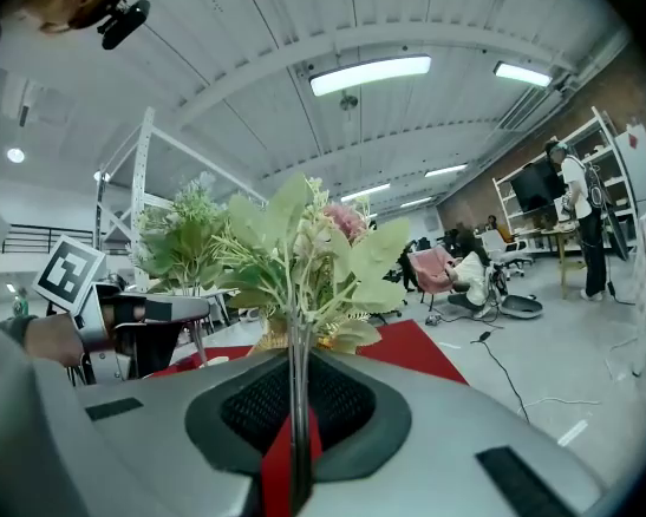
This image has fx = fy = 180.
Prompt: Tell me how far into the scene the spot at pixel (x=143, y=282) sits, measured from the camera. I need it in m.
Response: Roughly 0.45m

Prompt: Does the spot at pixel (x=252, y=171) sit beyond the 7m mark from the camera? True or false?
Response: False

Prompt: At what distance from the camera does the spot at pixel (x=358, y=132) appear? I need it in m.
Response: Roughly 2.48m

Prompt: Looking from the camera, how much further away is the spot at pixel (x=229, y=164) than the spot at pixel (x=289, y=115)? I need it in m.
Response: Roughly 0.49m

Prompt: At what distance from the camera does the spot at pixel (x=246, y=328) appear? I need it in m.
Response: Roughly 1.43m

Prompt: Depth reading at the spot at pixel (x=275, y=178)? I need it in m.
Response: Roughly 3.12m

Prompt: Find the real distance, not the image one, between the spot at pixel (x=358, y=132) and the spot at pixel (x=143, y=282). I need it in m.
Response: Roughly 3.14m

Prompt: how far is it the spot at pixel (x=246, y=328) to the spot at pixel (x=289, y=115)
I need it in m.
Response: Roughly 2.46m

